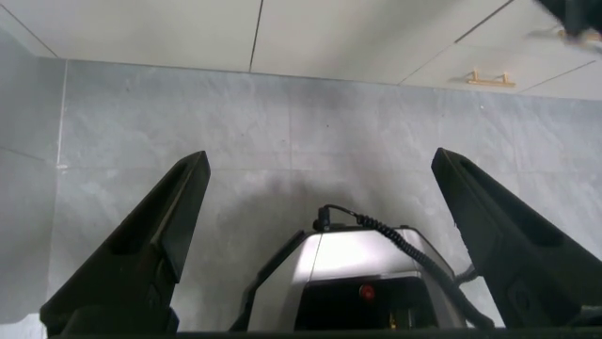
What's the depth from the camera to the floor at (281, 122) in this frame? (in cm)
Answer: About 82.6 cm.
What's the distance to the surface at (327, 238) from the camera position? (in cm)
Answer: About 56.7 cm.
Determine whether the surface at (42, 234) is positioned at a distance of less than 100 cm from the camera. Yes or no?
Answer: Yes.
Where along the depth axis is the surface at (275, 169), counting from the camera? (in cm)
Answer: About 80.7 cm.
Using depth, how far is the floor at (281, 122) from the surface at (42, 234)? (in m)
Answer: About 0.589 m.
